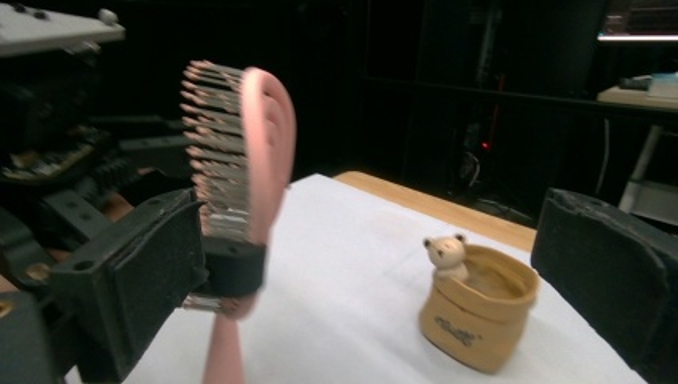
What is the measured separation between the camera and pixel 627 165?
132.8cm

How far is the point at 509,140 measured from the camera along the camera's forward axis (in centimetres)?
180.8

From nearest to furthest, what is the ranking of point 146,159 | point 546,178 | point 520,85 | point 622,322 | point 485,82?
point 622,322 < point 146,159 < point 546,178 < point 520,85 < point 485,82

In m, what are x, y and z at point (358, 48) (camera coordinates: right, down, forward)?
(0.088, -0.594, 1.429)

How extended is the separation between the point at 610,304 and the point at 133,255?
9.6cm

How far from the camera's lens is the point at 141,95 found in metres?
1.01

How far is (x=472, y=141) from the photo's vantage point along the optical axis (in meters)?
1.90

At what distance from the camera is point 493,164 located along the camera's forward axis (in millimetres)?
1941

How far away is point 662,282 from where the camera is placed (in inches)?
2.43

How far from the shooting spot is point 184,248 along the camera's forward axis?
82mm

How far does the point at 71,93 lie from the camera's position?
14.0cm

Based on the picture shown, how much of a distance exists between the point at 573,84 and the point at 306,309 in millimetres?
1494

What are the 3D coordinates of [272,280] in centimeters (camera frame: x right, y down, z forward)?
(-7.2, 9.7, 38.2)

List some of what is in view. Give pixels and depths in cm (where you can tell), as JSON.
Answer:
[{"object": "brush", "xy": [259, 160]}, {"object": "cup", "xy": [478, 316], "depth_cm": 26.0}]

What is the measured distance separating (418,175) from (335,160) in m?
0.40

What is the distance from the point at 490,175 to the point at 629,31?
2.977 feet

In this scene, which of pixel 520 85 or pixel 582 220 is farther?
pixel 520 85

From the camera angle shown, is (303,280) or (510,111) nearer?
(303,280)
